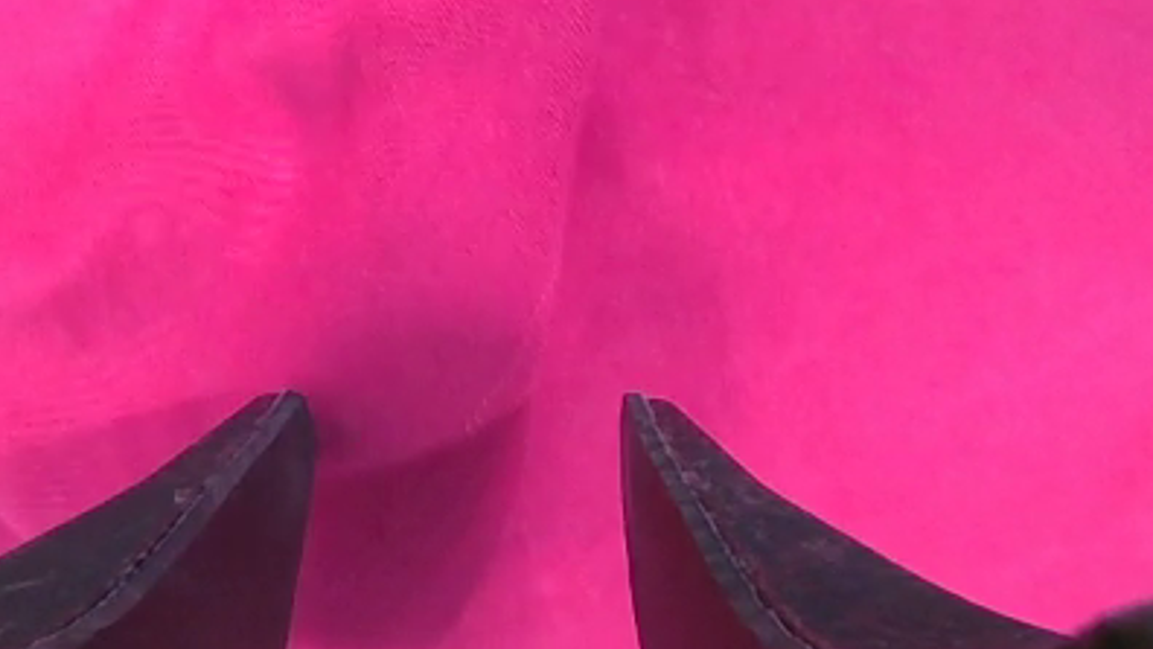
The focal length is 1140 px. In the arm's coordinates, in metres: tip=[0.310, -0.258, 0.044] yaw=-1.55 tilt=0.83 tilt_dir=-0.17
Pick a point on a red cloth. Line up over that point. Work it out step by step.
Red cloth: pixel (135, 4)
Spot straight below the gripper: (442, 394)
Gap right in the picture ≈ -0.042 m
Gap up in the picture ≈ 0.056 m
Picture right, in the arm's axes = (cos(yaw), sin(yaw)) = (cos(-1.55), sin(-1.55)) = (0.021, -1.000)
Picture up, in the arm's axes = (-sin(yaw), cos(yaw)) = (1.000, 0.021)
Move = gap right × picture right + gap up × picture up = -0.042 × (0.021, -1.000) + 0.056 × (1.000, 0.021) = (0.055, 0.043) m
New position = tip + move = (0.310, -0.258) + (0.055, 0.043) = (0.365, -0.215) m
Distance to move = √(0.055² + 0.043²) = 0.070 m
Lined up before the move (within 0.02 m)? 0.070 ≥ 0.02, so no
